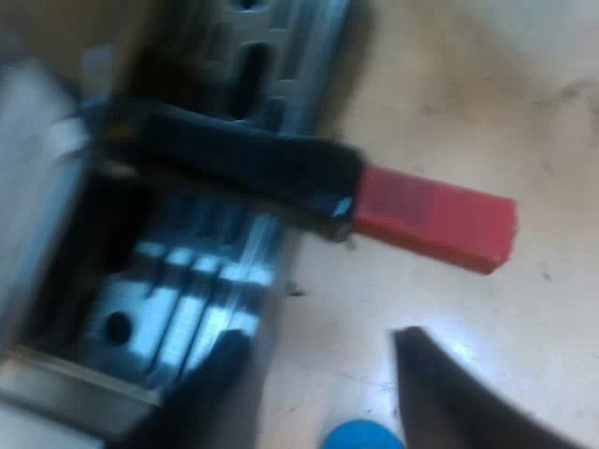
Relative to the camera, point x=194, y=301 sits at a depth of 0.30 m.
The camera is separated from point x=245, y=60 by 0.34 m.
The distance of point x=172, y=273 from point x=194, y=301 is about 0.02 m.
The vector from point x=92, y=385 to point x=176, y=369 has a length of 0.04 m.
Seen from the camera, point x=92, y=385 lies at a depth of 0.29 m.
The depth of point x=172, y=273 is 0.31 m.
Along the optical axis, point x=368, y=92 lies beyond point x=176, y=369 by 0.10 m.
